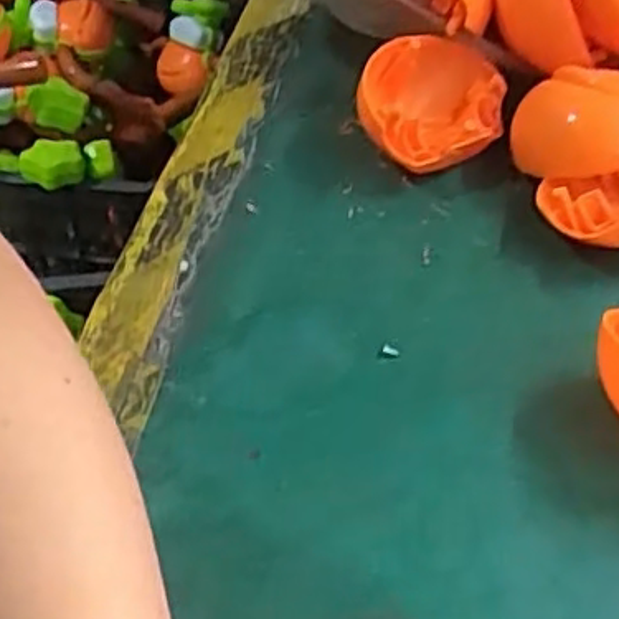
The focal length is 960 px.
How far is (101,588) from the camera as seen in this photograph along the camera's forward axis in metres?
0.214

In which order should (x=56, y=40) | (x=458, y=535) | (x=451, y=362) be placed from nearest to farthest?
(x=458, y=535) < (x=451, y=362) < (x=56, y=40)

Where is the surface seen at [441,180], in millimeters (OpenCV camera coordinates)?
(71, -69, 530)

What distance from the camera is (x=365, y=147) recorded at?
555 millimetres

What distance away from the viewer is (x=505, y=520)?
36.9 cm

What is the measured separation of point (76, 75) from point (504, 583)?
103.0 centimetres

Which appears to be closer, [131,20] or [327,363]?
[327,363]

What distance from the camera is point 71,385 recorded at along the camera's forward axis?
0.786ft

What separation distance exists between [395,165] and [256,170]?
7.8 cm

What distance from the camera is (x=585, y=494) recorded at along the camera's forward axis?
0.375 meters

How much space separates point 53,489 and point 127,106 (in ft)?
3.463

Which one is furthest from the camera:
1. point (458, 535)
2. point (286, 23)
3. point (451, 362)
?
point (286, 23)

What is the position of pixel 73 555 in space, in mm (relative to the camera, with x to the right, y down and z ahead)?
(-54, 56, 214)

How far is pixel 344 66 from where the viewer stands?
0.606 metres

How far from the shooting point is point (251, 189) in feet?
1.744

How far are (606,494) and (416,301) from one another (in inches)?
5.22

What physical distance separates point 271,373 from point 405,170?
157 mm

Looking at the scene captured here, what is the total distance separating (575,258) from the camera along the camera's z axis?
1.585 ft

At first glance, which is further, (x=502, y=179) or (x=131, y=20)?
(x=131, y=20)

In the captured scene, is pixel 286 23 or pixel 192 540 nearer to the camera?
pixel 192 540

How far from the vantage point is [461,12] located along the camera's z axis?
0.540m

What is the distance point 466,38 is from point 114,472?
0.393 m

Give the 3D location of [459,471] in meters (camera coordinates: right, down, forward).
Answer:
(0.061, 0.065, 0.388)
